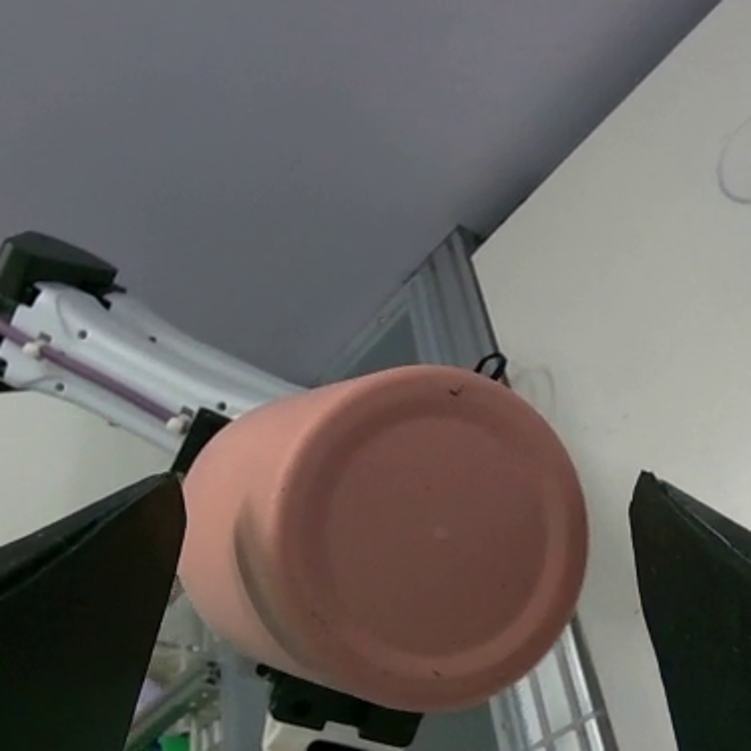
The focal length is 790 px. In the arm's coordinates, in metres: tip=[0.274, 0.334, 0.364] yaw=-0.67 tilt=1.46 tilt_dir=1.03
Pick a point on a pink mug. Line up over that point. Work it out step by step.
Pink mug: pixel (384, 547)
Going straight down, the gripper lands at: (405, 491)
Gap right in the picture ≈ 0.003 m
Gap up in the picture ≈ -0.013 m
Picture right, in the arm's axes = (cos(yaw), sin(yaw)) = (cos(-0.67), sin(-0.67)) = (0.784, -0.621)
Picture up, in the arm's axes = (-sin(yaw), cos(yaw)) = (0.621, 0.784)
Move = gap right * picture right + gap up * picture up = 0.003 * (0.784, -0.621) + (-0.013) * (0.621, 0.784) = (-0.006, -0.012) m
New position = tip + move = (0.274, 0.334) + (-0.006, -0.012) = (0.268, 0.322) m
Distance to move = sqrt((-0.006)^2 + (-0.012)^2) = 0.013 m
Lined up already (within 0.02 m)? 0.013 < 0.02, so yes
